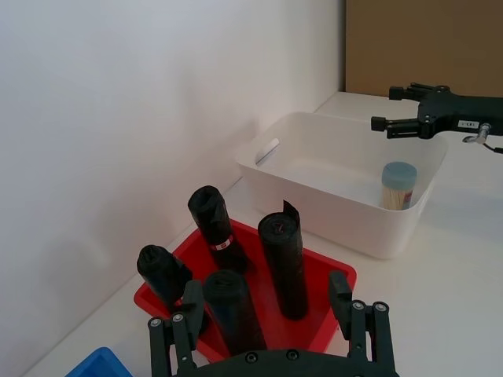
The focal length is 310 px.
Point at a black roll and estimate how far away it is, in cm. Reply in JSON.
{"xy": [280, 235], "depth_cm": 32.2}
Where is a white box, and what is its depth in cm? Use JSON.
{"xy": [322, 162], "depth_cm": 65.2}
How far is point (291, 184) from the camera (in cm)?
46.4
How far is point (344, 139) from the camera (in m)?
0.591
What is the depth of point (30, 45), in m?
0.329
